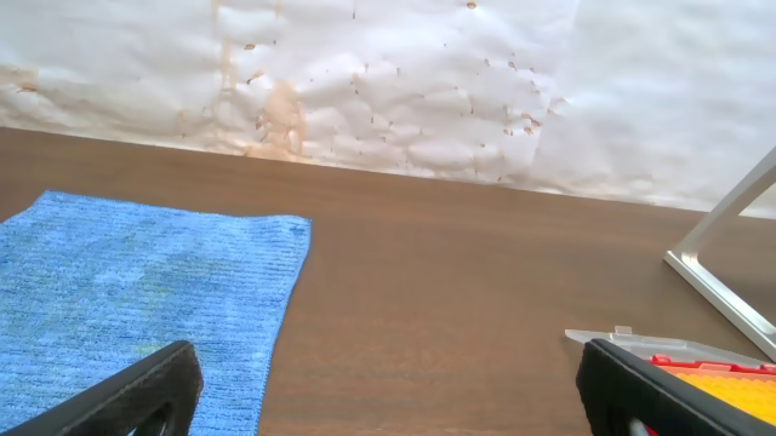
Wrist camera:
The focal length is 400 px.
Input: In order to align with the blue cloth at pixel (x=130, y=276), should the arm translate left or right?
Output: Left.
Input: Moving forward 9cm along where it's aimed, does the hand stay short of the blue cloth? (Y/N)
Output: Y
